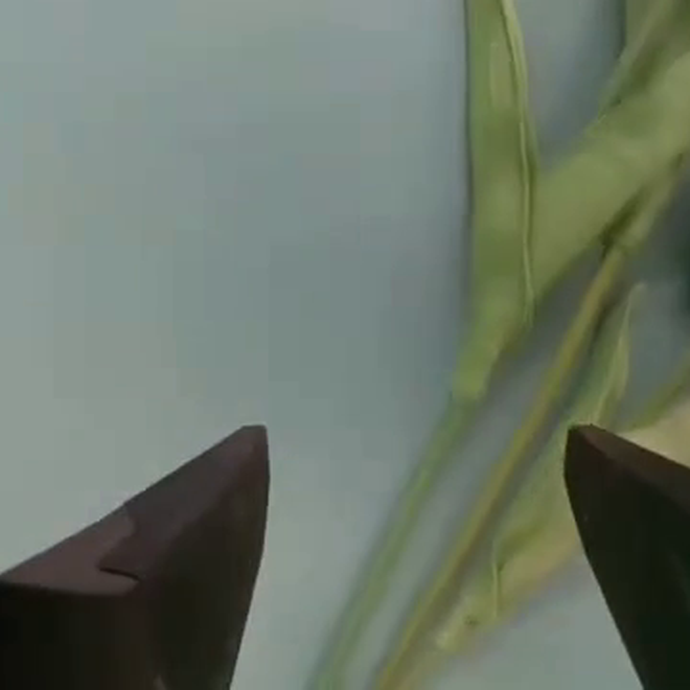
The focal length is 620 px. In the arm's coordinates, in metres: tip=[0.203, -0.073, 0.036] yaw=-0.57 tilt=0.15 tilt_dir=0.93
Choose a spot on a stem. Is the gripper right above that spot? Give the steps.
Stem: pixel (460, 411)
Going straight down, the gripper lands at: (412, 378)
Error right in the picture ~ 0.013 m
Error up in the picture ~ -0.009 m
Picture right, in the arm's axes = (cos(yaw), sin(yaw)) = (cos(-0.57), sin(-0.57)) = (0.842, -0.540)
Picture up, in the arm's axes = (-sin(yaw), cos(yaw)) = (0.540, 0.842)
Move = error right * picture right + error up * picture up = 0.013 * (0.842, -0.540) + (-0.009) * (0.540, 0.842) = (0.006, -0.015) m
New position = tip + move = (0.203, -0.073) + (0.006, -0.015) = (0.209, -0.088) m
Length of the move = sqrt(0.006**2 + (-0.015)**2) = 0.016 m
Lined up (within 0.02 m)? 0.016 < 0.02, so yes
